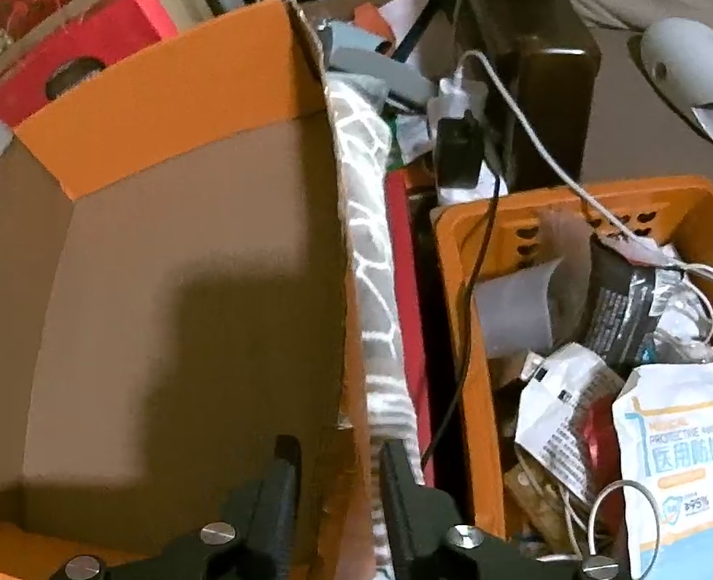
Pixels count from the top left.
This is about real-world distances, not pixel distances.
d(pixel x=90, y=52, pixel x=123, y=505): 25 inches
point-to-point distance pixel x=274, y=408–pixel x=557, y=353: 7 inches
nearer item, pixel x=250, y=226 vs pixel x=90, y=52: Pixel x=250, y=226
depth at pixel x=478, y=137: 16 inches
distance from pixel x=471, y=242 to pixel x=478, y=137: 5 inches
